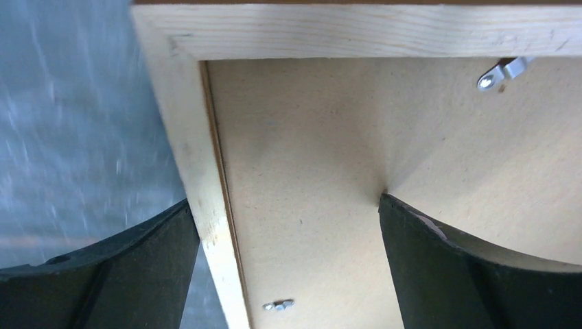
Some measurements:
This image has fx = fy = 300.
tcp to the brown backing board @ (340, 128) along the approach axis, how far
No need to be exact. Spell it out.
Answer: one centimetre
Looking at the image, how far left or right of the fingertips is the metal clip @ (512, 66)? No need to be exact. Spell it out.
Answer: right eight centimetres
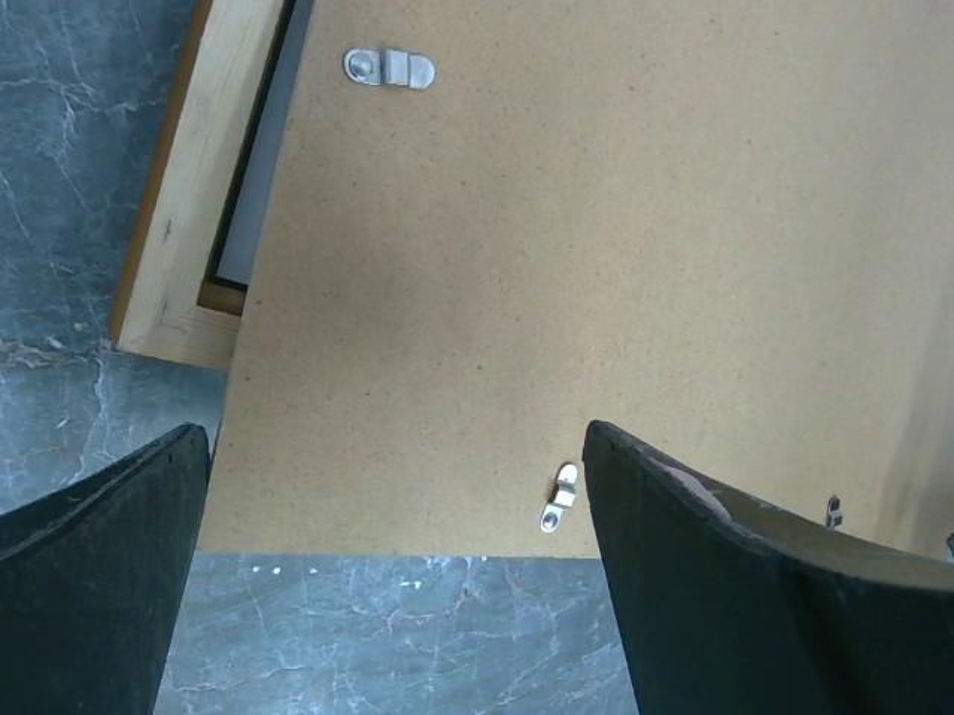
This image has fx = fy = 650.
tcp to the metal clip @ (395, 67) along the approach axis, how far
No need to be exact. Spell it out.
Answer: seven centimetres
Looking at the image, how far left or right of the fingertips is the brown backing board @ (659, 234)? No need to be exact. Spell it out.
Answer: right nine centimetres
